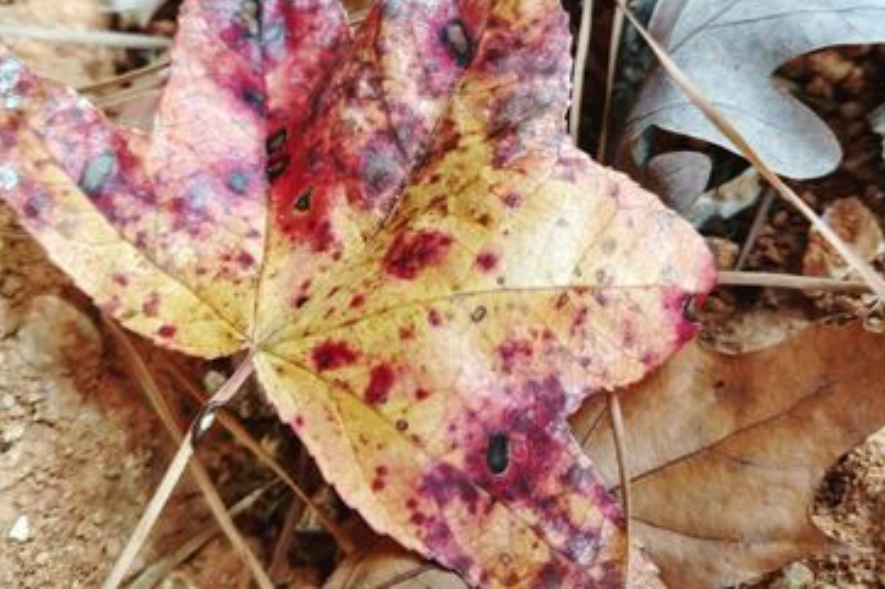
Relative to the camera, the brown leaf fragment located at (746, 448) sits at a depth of 0.23 metres.
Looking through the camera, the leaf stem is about 0.24 metres away.
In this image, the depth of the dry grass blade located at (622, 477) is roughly 0.24 metres.
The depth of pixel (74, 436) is 0.25 metres.
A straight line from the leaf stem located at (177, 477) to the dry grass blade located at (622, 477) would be 0.06 metres long.
